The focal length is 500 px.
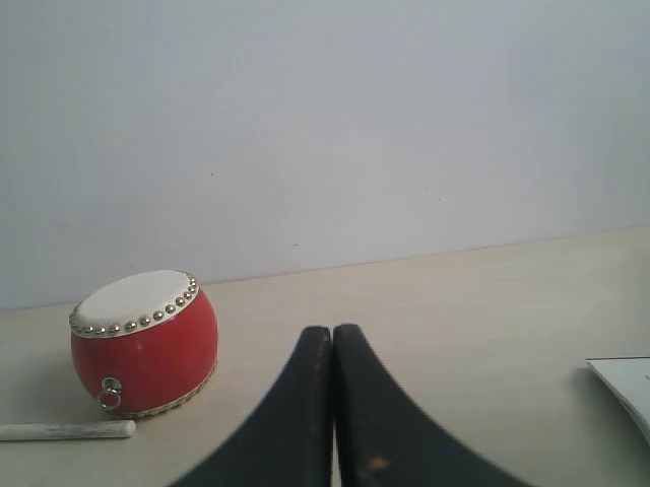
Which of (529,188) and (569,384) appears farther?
(529,188)

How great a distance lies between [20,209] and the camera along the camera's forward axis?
0.69m

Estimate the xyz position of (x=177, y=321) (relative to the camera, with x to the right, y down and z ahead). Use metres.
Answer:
(-0.135, 0.089, 0.464)

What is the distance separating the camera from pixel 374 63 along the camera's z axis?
594 mm

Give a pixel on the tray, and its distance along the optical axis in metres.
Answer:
(624, 386), 0.417 metres

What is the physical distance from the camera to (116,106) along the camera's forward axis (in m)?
0.62

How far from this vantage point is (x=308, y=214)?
0.68 m

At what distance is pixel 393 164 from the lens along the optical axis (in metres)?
0.65

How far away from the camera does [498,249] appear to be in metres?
0.69

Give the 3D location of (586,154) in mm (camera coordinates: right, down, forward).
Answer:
(330, -88, 634)

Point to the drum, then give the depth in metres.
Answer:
[145,345], 0.455 metres

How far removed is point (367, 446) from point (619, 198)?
0.70 meters

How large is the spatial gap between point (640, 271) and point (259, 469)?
640mm

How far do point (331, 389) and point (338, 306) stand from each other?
51.9 centimetres

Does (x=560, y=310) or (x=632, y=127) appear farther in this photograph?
(x=632, y=127)

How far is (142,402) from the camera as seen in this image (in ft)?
1.55

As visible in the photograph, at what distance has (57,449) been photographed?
452 mm

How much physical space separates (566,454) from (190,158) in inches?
20.31

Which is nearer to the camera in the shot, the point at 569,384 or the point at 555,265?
the point at 569,384

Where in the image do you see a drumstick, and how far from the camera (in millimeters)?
(66, 430), 473 millimeters
